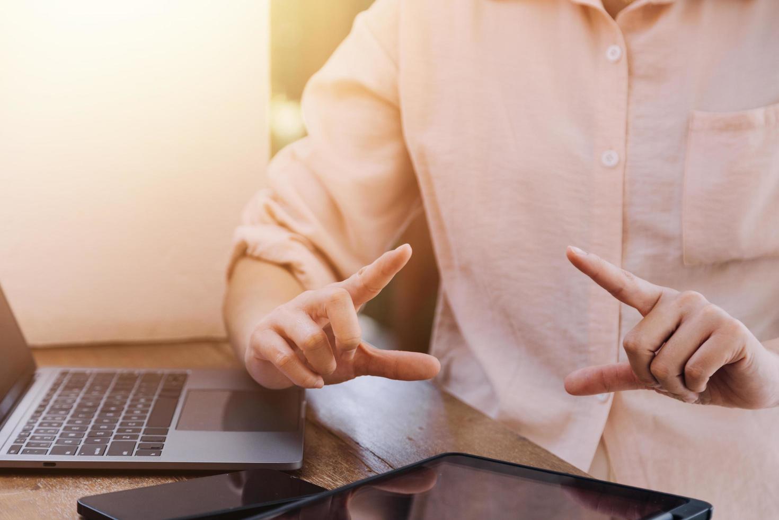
1. What's the z-distance of the laptop trackpad at (240, 411) from the camera (centimetres)? Round it.
70
2. At what distance from the camera does the shirt sleeve cuff at (281, 253) appear (centimetres)? Round it.
83
